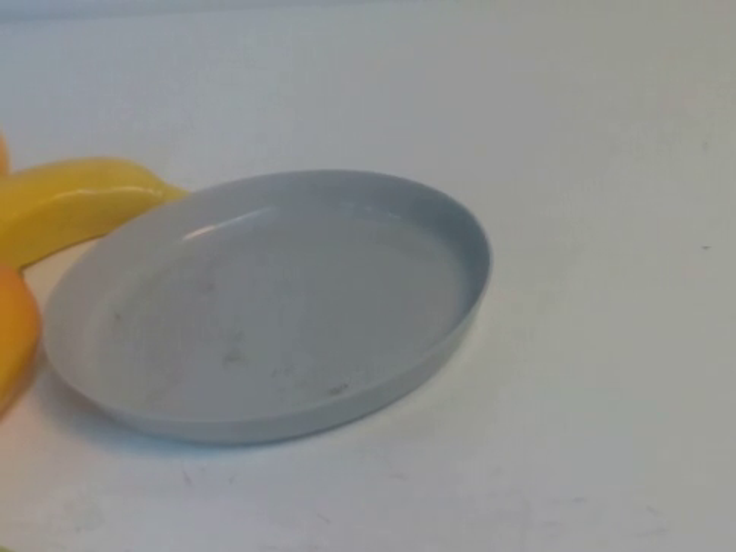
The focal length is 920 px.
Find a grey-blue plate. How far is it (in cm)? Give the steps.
Location: (274, 303)
Endpoints: (43, 346), (490, 272)
Span in pixels = sqrt((490 - 43)^2 + (346 - 272)^2) = 453 px
True span ≈ 19.1 cm
Distance from the camera = focal length * true span / span in pixels = 920 * 19.1 / 453 = 38.8 cm
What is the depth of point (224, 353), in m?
0.40
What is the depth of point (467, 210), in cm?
44.9
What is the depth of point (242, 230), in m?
0.48
